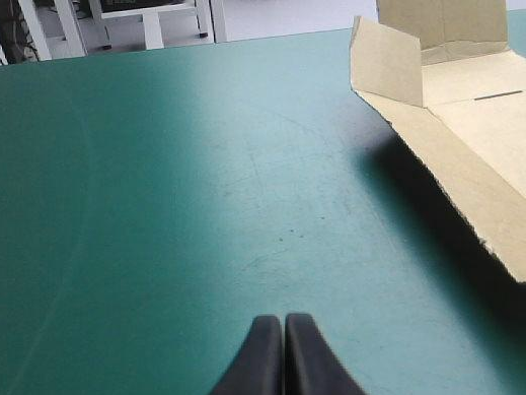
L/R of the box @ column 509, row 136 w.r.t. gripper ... right
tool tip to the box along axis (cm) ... 36.9
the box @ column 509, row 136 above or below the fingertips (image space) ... above
